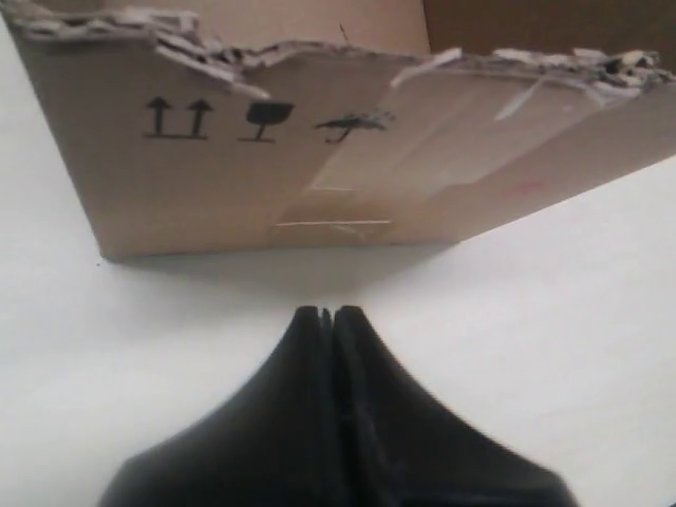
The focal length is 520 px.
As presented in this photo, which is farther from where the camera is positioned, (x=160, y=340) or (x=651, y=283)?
(x=651, y=283)

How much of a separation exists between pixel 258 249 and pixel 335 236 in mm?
45

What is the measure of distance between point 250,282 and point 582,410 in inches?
7.85

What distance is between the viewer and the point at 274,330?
0.850 feet

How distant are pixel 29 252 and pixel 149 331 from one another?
0.064 metres

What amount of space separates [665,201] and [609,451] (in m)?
0.176

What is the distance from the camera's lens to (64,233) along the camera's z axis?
244 millimetres

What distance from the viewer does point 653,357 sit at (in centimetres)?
31.9

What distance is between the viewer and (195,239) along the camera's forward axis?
0.743 feet

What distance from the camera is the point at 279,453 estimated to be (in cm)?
5.9

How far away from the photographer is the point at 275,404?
74mm

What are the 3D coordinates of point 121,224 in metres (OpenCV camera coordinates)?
(-0.079, -0.002, 0.194)

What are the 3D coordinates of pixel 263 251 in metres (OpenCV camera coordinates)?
(-0.037, 0.011, 0.267)

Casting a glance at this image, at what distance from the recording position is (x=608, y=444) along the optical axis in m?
0.294

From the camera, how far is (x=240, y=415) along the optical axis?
0.231 feet

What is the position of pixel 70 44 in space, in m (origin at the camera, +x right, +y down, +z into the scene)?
(-0.047, -0.033, 0.094)

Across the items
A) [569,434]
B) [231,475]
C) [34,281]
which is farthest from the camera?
[569,434]

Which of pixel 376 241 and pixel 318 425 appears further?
pixel 376 241

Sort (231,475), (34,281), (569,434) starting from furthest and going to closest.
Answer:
1. (569,434)
2. (34,281)
3. (231,475)

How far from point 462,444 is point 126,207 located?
0.145 meters

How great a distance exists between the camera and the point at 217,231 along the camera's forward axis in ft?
0.716

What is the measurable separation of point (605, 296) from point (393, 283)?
14.0cm

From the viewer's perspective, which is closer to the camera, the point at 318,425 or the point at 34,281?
the point at 318,425
